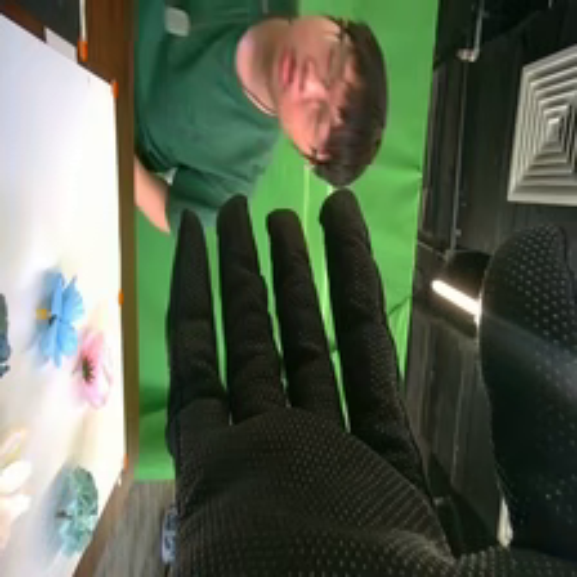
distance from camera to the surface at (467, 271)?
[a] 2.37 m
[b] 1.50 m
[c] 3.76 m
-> a
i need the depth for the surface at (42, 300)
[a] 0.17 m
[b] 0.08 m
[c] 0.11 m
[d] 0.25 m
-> d
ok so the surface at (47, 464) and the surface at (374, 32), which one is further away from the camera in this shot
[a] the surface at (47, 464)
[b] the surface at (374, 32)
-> b
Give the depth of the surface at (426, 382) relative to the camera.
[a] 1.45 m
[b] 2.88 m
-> b
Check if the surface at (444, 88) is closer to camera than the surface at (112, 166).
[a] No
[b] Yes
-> a
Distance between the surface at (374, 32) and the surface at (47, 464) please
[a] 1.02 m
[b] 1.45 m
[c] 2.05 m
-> b
